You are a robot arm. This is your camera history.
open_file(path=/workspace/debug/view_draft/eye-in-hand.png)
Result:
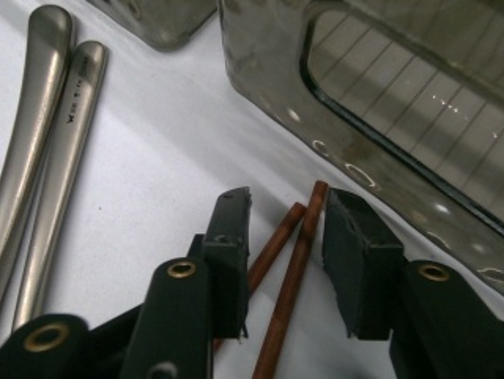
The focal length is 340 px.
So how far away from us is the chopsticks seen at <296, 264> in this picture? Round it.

about 11 cm

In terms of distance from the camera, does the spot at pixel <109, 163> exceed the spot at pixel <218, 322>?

yes

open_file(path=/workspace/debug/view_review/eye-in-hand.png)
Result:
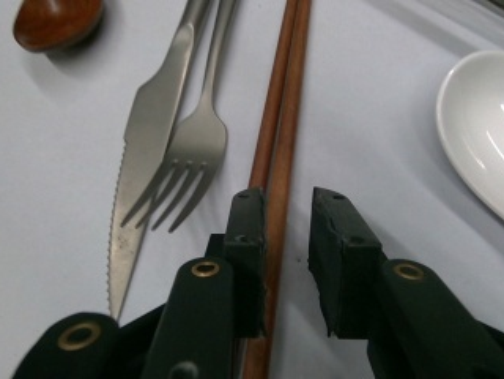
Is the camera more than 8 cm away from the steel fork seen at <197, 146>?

yes

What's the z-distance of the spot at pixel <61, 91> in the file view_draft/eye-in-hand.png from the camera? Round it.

about 13 cm

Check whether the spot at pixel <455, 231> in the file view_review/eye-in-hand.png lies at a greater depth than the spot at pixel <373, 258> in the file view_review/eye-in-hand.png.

yes

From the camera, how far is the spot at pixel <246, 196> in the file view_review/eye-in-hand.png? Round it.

about 9 cm

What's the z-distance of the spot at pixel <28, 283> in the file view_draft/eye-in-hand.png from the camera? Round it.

about 11 cm

